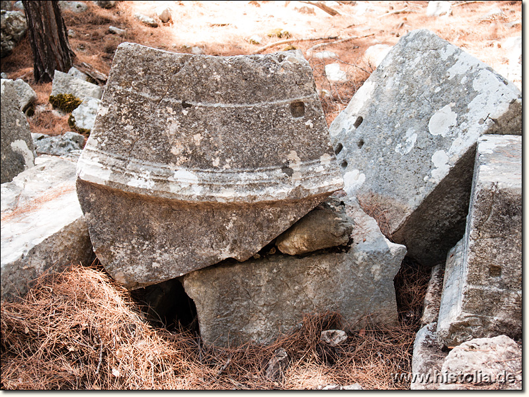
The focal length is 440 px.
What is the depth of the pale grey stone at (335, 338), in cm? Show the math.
Endpoints: (320, 337), (347, 337)
Actual size: about 14.7 cm
Size in pixels = 347 - 320 = 27 px
Distance from the camera = focal length * actual size / size in pixels = 440 * 14.7 / 27 = 239.6 cm
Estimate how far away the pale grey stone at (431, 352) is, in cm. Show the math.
Endpoints: (433, 322), (427, 389)
Actual size: about 33.1 cm
Size in pixels = sqrt((433 - 427)^2 + (389 - 322)^2) = 67 px
Distance from the camera = focal length * actual size / size in pixels = 440 * 33.1 / 67 = 217.4 cm
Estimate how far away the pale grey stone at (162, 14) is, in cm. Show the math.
Endpoints: (163, 6), (163, 23)
Actual size: about 28.8 cm
Size in pixels = 23 - 6 = 17 px
Distance from the camera = focal length * actual size / size in pixels = 440 * 28.8 / 17 = 745.4 cm
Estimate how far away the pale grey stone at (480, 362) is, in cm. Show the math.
Endpoints: (442, 364), (521, 364)
Actual size: about 34.1 cm
Size in pixels = 521 - 442 = 79 px
Distance from the camera = focal length * actual size / size in pixels = 440 * 34.1 / 79 = 189.9 cm
